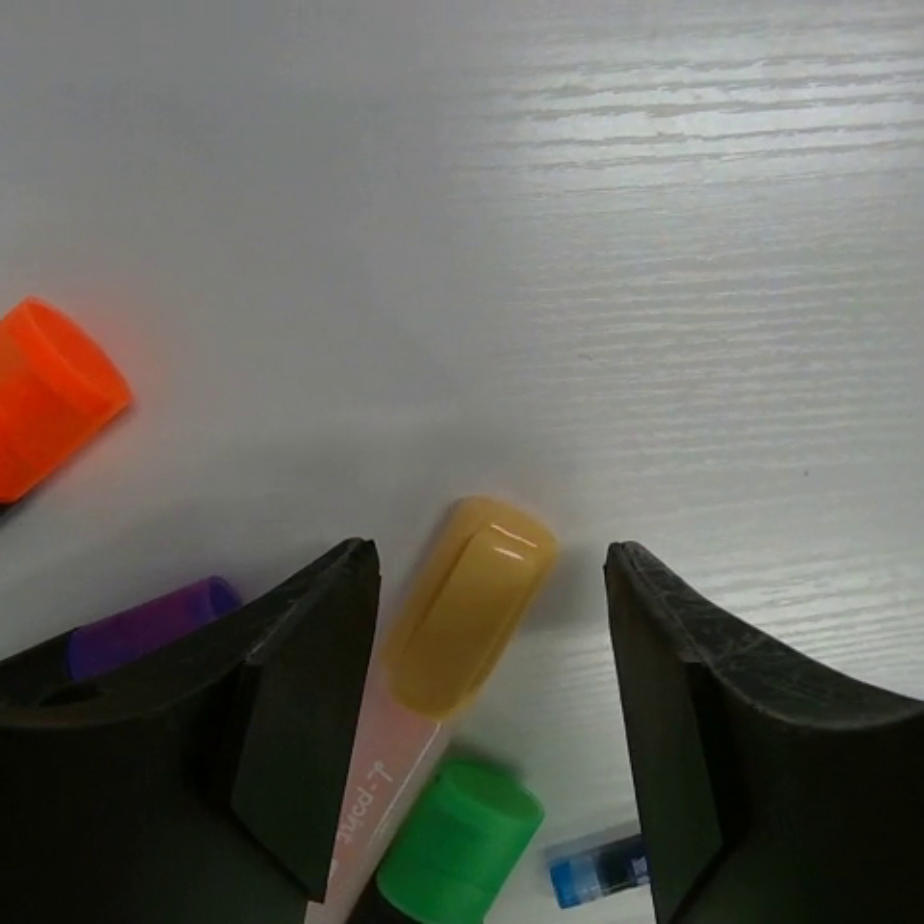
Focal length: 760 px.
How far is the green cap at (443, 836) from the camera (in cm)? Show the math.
Real span ≈ 2.5 cm
Endpoints: (408, 815), (507, 875)
Span in pixels = √((507 − 408)² + (875 − 815)²) = 116 px
Distance = focal length × real span / span in pixels = 760 × 2.5 / 116 = 16.4 cm
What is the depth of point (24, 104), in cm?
14.4
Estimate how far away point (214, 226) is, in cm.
15.0
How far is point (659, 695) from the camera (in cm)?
9.5
